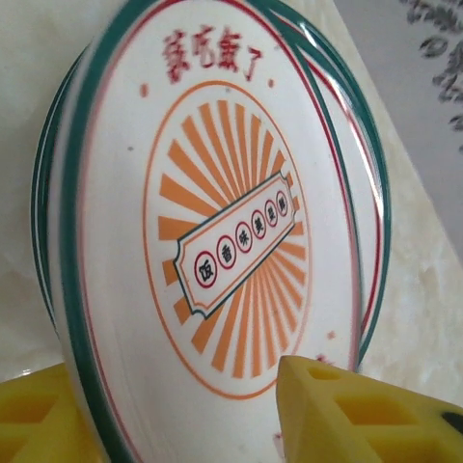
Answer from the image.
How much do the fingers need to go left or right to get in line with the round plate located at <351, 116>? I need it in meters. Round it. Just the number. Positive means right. 0.08
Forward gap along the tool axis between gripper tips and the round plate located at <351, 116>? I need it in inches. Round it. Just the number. 5
